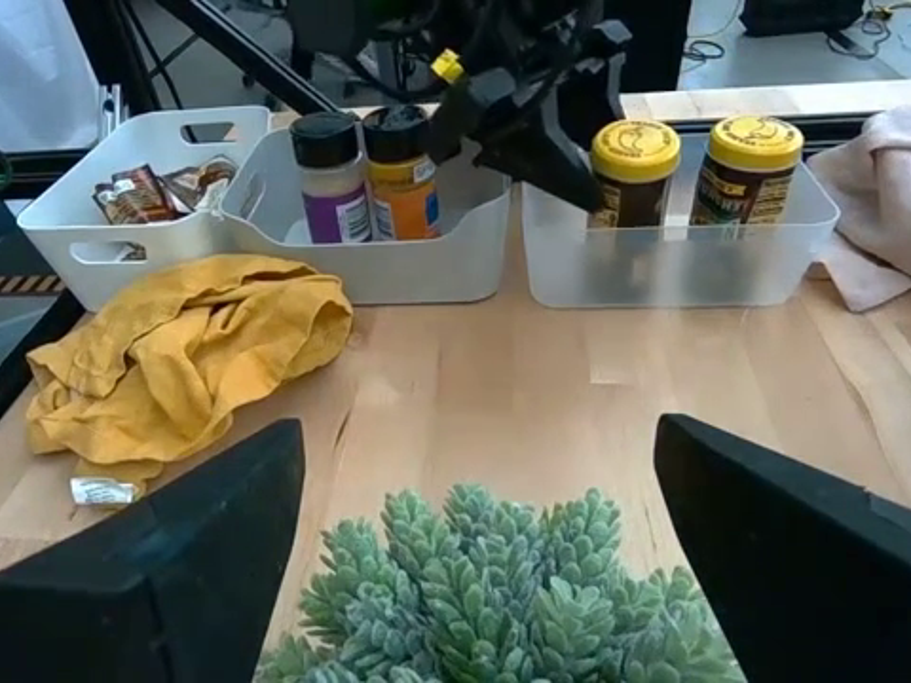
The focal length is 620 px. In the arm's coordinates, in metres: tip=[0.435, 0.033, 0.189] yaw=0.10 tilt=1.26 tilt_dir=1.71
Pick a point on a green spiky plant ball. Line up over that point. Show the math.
Green spiky plant ball: at (494, 596)
Spot straight below the gripper: (486, 602)
Offset right in the image ≈ 0.002 m
Offset up in the image ≈ 0.002 m
Image right, in the arm's axes = (cos(yaw), sin(yaw)) = (cos(0.10), sin(0.10)) = (0.995, 0.100)
Image up, in the arm's axes = (-sin(yaw), cos(yaw)) = (-0.100, 0.995)
Move = offset right * image right + offset up * image up = 0.002 * (0.995, 0.100) + 0.002 * (-0.100, 0.995) = (0.002, 0.002) m
Goal = tip + move = (0.435, 0.033) + (0.002, 0.002) = (0.437, 0.035) m
Length of the move = sqrt(0.002^2 + 0.002^2) = 0.003 m
Lined up to begin with (within 0.02 m)? 0.003 < 0.02, so yes
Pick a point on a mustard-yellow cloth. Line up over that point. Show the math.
Mustard-yellow cloth: at (228, 323)
Spot straight below the gripper: (486, 602)
Offset right in the image ≈ -0.139 m
Offset up in the image ≈ 0.222 m
Image right, in the arm's axes = (cos(yaw), sin(yaw)) = (cos(0.10), sin(0.10)) = (0.995, 0.100)
Image up, in the arm's axes = (-sin(yaw), cos(yaw)) = (-0.100, 0.995)
Move = offset right * image right + offset up * image up = -0.139 * (0.995, 0.100) + 0.222 * (-0.100, 0.995) = (-0.161, 0.207) m
Goal = tip + move = (0.435, 0.033) + (-0.161, 0.207) = (0.274, 0.240) m
Length of the move = sqrt((-0.161)^2 + 0.207^2) = 0.262 m
Lined up to begin with (within 0.02 m)? 0.262 >= 0.02, so no
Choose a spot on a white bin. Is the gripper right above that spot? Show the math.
White bin: at (76, 239)
Spot straight below the gripper: (486, 602)
Offset right in the image ≈ -0.259 m
Offset up in the image ≈ 0.300 m
Image right, in the arm's axes = (cos(yaw), sin(yaw)) = (cos(0.10), sin(0.10)) = (0.995, 0.100)
Image up, in the arm's axes = (-sin(yaw), cos(yaw)) = (-0.100, 0.995)
Move = offset right * image right + offset up * image up = -0.259 * (0.995, 0.100) + 0.300 * (-0.100, 0.995) = (-0.288, 0.273) m
Goal = tip + move = (0.435, 0.033) + (-0.288, 0.273) = (0.147, 0.306) m
Length of the move = sqrt((-0.288)^2 + 0.273^2) = 0.397 m
Lined up (within 0.02 m)? 0.397 >= 0.02, so no
